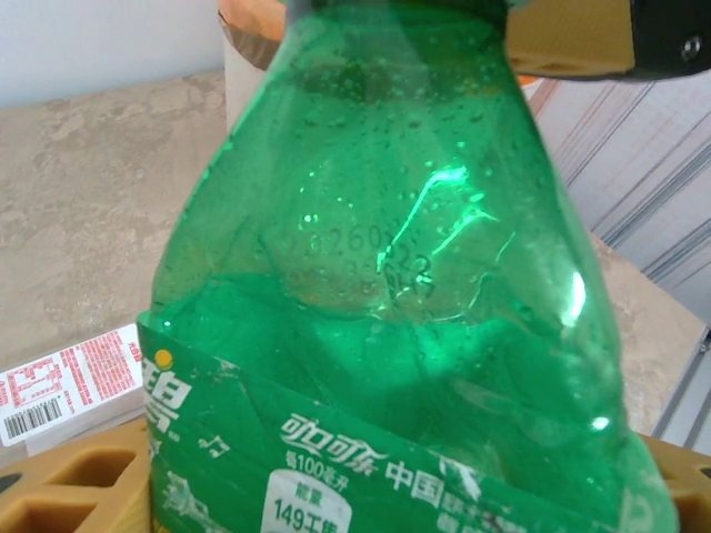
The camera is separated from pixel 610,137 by 61.7 centimetres.
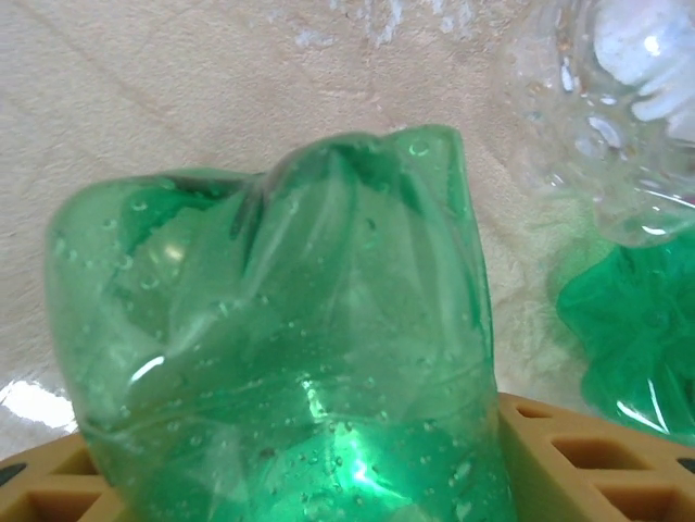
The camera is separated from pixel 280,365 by 6.2 centimetres.
